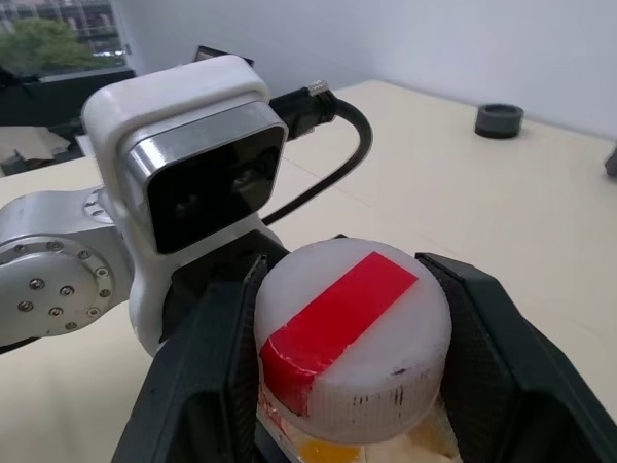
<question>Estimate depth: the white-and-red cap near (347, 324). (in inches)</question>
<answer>2.9 inches</answer>
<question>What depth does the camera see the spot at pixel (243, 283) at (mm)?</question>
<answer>77 millimetres</answer>
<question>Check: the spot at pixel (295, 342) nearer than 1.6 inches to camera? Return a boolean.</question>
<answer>false</answer>
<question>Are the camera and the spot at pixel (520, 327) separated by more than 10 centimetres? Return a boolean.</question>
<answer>false</answer>
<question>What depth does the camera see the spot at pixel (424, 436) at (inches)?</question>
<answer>3.6 inches</answer>
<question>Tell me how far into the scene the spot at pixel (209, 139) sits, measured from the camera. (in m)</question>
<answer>0.100 metres</answer>
